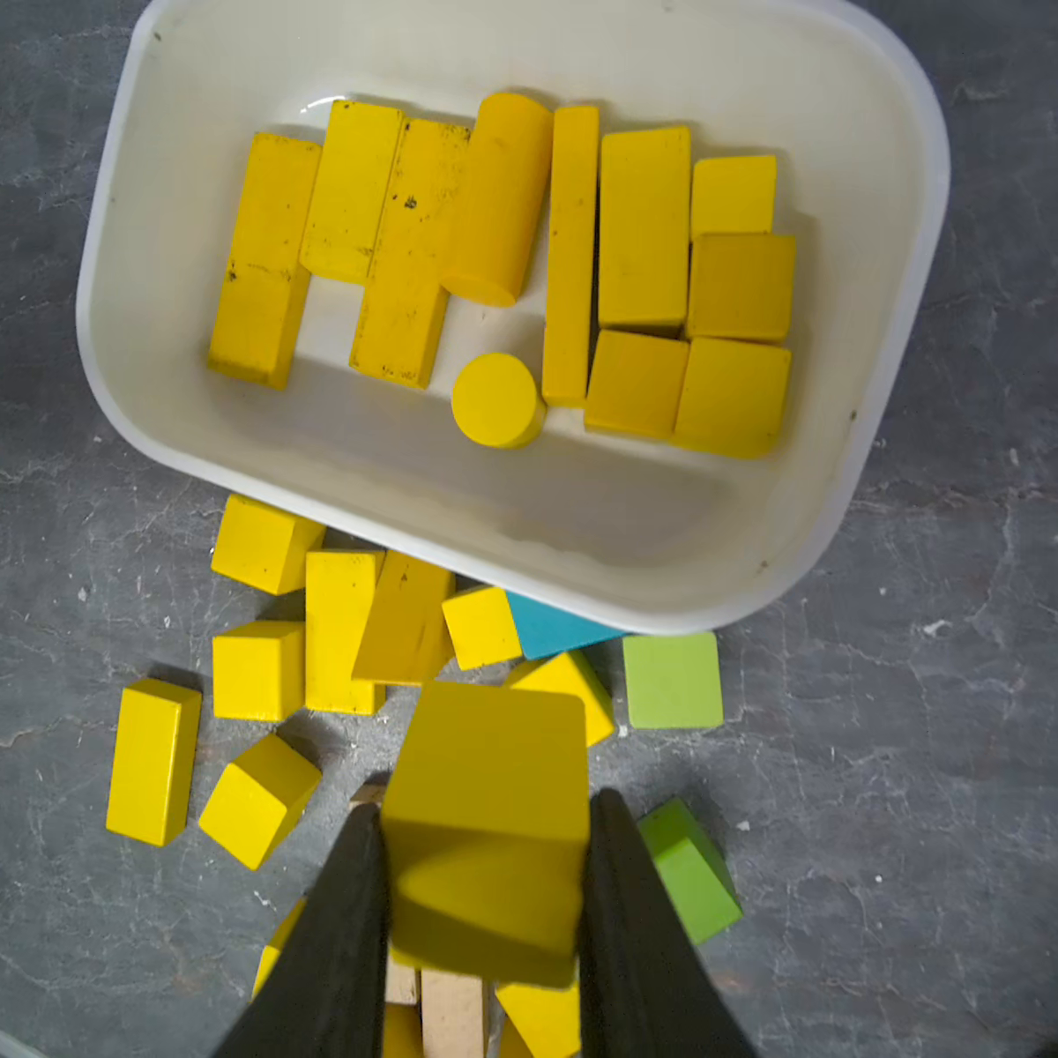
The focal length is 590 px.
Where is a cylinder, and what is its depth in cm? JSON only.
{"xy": [505, 178], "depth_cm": 20.4}
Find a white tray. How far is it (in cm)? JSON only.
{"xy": [652, 538], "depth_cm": 21.9}
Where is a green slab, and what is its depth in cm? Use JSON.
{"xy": [670, 663], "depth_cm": 19.7}
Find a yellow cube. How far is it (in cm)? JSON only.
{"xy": [159, 707], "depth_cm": 25.6}
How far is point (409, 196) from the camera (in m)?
0.224
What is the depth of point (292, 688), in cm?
23.7
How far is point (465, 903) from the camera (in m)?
0.084
